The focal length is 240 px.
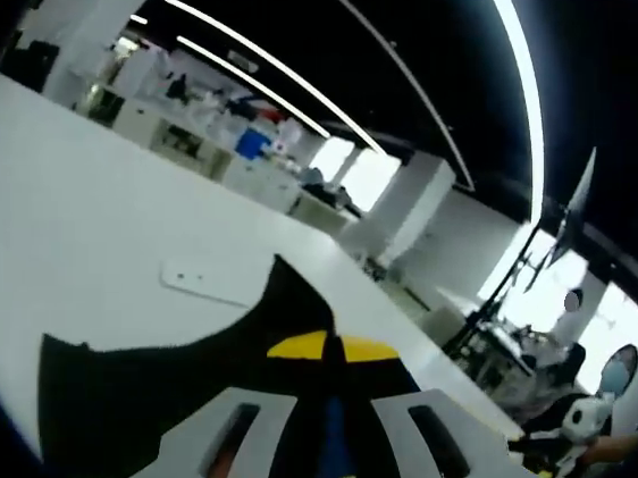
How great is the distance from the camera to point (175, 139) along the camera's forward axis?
3.507m

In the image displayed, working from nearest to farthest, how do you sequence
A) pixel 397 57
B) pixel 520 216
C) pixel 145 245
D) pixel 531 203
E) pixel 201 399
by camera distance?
1. pixel 201 399
2. pixel 145 245
3. pixel 397 57
4. pixel 531 203
5. pixel 520 216

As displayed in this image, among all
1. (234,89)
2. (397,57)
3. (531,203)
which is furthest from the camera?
(234,89)

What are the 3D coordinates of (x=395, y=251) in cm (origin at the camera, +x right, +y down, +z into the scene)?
(137.1, 22.8, 417.9)

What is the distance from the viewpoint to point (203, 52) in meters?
3.965

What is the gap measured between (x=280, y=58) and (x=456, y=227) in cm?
500.1

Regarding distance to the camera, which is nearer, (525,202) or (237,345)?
(237,345)

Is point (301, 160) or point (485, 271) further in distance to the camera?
point (301, 160)

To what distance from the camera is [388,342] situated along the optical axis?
1.659ft

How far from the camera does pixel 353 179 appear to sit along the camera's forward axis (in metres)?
5.796

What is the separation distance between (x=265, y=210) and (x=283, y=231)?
0.151m

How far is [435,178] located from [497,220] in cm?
160.8

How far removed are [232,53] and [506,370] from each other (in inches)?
285.75

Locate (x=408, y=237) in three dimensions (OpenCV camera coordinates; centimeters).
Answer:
(162.7, -1.6, 420.8)

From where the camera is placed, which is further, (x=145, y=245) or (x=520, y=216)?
(x=520, y=216)

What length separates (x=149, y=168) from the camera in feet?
1.709

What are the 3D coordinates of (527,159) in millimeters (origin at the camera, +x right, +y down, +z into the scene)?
(2825, -1069, 2229)

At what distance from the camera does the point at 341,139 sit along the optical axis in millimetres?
6165

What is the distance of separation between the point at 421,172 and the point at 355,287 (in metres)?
3.994

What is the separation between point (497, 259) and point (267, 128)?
582.3 centimetres

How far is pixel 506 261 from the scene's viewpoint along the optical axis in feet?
11.339

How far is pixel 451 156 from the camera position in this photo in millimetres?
3765

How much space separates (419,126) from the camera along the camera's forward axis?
363.0cm
